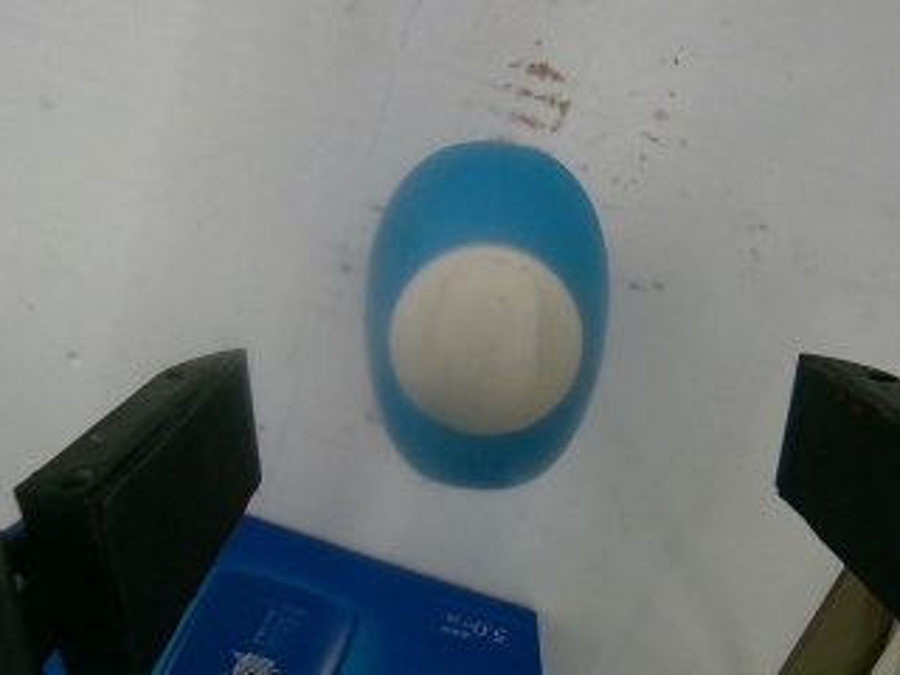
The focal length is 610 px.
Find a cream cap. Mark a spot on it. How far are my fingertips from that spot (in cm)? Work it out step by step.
Where the fingertips would meet: pixel (507, 379), depth ≈ 11.4 cm
Cream cap: pixel (487, 338), depth ≈ 10.0 cm
Forward = object depth - fingertip depth = 10.0 - 11.4 = -1.4 cm
Right of the fingertips ≈ -0.4 cm
Down from the fingertips ≈ -0.7 cm
Straight-line distance = sqrt(forward^2 + right^2 + down^2) = sqrt((-1.4)^2 + (-0.4)^2 + (-0.7)^2) = 1.6 cm
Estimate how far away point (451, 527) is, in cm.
32.4
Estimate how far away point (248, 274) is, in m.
0.296
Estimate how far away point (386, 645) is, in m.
0.273
